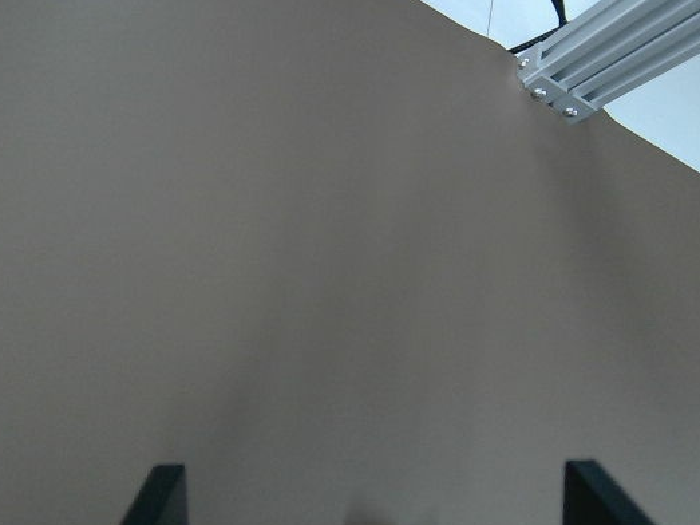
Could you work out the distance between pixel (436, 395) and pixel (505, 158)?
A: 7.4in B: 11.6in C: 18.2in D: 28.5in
A: 7.4in
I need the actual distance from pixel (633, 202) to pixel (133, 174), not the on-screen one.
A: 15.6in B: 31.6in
A: 15.6in
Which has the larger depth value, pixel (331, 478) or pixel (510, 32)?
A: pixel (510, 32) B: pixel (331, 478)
A: pixel (510, 32)
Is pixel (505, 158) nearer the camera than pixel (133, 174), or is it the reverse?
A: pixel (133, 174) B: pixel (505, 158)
A: pixel (133, 174)
